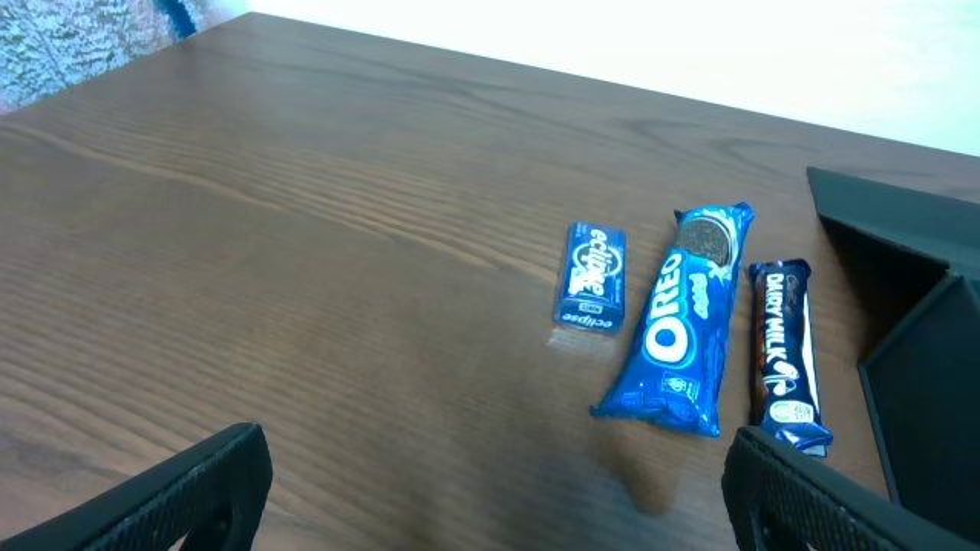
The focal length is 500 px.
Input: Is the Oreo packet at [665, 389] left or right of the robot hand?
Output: right
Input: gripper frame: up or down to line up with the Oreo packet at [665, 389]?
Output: down
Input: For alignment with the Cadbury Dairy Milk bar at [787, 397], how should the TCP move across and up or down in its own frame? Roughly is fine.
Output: right: 15 centimetres / down: 9 centimetres
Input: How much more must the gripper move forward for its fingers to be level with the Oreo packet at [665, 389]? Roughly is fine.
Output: 12 centimetres
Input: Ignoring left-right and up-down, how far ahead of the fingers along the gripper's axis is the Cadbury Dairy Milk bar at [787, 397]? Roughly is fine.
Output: 13 centimetres
